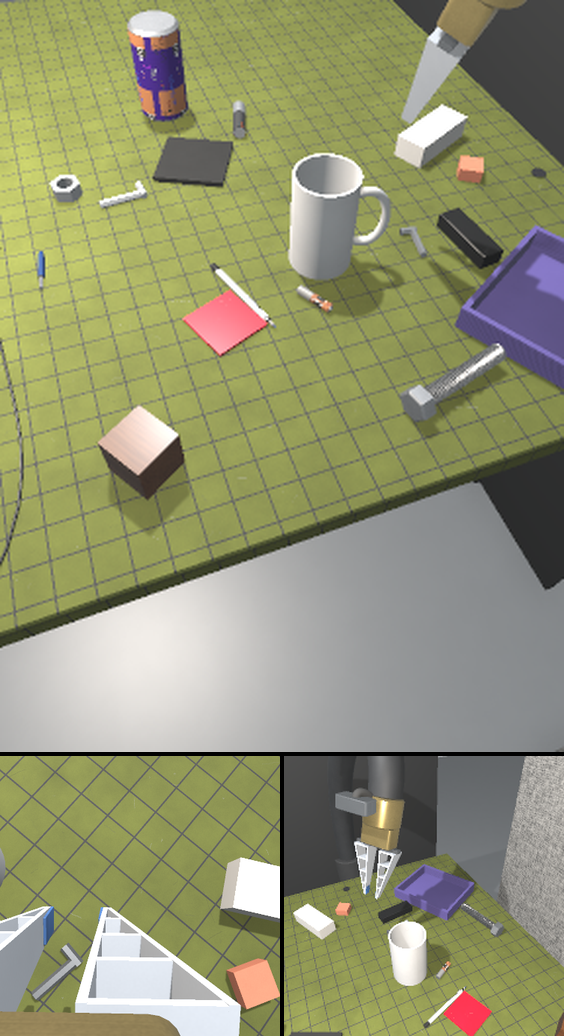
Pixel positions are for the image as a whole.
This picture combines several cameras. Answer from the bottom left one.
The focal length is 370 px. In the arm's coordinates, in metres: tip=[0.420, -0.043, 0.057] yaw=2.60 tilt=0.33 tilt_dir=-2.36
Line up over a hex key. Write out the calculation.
Hex key: pixel (59, 972)
Spot straight below the gripper: (82, 921)
Gap right in the picture: about -0.016 m
Gap up in the picture: about -0.041 m
Picture right, in the arm's axes = (cos(yaw), sin(yaw)) = (cos(2.60), sin(2.60)) = (-0.857, 0.516)
Picture up, in the arm's axes = (-sin(yaw), cos(yaw)) = (-0.516, -0.857)
Move = gap right * picture right + gap up * picture up = -0.016 * (-0.857, 0.516) + (-0.041) * (-0.516, -0.857) = (0.035, 0.027) m
Target = tip + move = (0.420, -0.043) + (0.035, 0.027) = (0.455, -0.016) m
Length of the move = sqrt(0.035^2 + 0.027^2) = 0.044 m
Lined up to begin with (within 0.02 m)? 0.044 >= 0.02, so no
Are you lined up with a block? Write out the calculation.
Block: pixel (253, 983)
Spot straight below the gripper: (82, 921)
Gap right in the picture: about 0.140 m
Gap up in the picture: about -0.046 m
Picture right, in the arm's axes = (cos(yaw), sin(yaw)) = (cos(2.60), sin(2.60)) = (-0.857, 0.516)
Picture up, in the arm's axes = (-sin(yaw), cos(yaw)) = (-0.516, -0.857)
Move = gap right * picture right + gap up * picture up = 0.140 * (-0.857, 0.516) + (-0.046) * (-0.516, -0.857) = (-0.096, 0.112) m
Target = tip + move = (0.420, -0.043) + (-0.096, 0.112) = (0.324, 0.069) m
Length of the move = sqrt((-0.096)^2 + 0.112^2) = 0.148 m
Lined up (within 0.02 m)? 0.148 >= 0.02, so no
